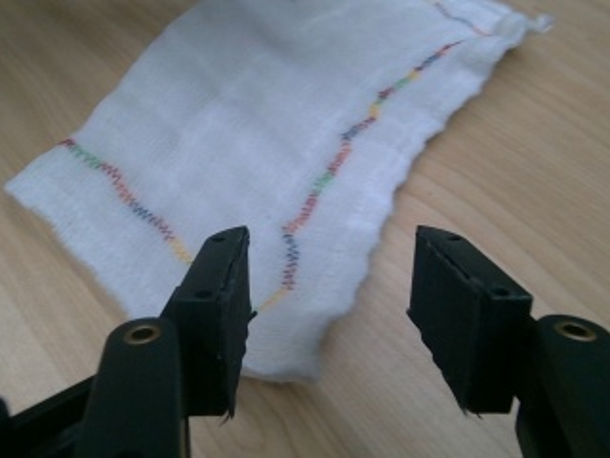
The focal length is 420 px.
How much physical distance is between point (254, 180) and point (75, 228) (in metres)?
0.075

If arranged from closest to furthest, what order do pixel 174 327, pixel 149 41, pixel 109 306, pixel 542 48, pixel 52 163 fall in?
pixel 174 327 → pixel 109 306 → pixel 52 163 → pixel 149 41 → pixel 542 48

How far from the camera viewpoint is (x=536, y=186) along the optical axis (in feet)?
0.651

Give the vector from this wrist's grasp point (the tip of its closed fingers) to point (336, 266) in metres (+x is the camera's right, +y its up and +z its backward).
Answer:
(0.006, -0.009, -0.055)

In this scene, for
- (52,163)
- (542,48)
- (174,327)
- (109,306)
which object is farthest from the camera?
(542,48)

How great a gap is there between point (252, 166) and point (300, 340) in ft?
0.252

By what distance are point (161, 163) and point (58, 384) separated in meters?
0.094

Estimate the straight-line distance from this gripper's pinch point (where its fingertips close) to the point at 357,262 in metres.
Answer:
0.059

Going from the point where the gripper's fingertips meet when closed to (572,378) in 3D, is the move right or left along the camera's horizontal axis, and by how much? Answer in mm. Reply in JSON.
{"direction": "right", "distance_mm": 30}

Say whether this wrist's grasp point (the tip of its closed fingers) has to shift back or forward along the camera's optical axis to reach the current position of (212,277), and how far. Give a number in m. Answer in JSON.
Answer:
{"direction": "back", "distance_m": 0.034}

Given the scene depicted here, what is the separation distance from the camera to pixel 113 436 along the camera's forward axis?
48mm

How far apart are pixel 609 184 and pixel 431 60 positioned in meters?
0.108

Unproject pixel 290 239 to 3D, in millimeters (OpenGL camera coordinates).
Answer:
(-6, -4, -170)

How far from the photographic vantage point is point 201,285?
0.075 metres

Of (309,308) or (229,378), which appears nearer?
(229,378)

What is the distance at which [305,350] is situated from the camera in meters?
0.151

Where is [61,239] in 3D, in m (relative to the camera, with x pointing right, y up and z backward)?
(-0.097, -0.004, -0.162)

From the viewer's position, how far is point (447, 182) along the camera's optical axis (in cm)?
19.4

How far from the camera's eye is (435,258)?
3.49 inches

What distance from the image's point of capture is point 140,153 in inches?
7.17

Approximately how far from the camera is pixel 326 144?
0.641 feet

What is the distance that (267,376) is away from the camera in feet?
0.475

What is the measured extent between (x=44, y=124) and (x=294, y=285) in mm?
140

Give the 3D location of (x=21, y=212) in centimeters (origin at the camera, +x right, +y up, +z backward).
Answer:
(-11.6, 0.7, -16.6)

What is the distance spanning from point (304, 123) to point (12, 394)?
155mm

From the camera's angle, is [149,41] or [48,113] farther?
[149,41]

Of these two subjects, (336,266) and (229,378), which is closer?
(229,378)
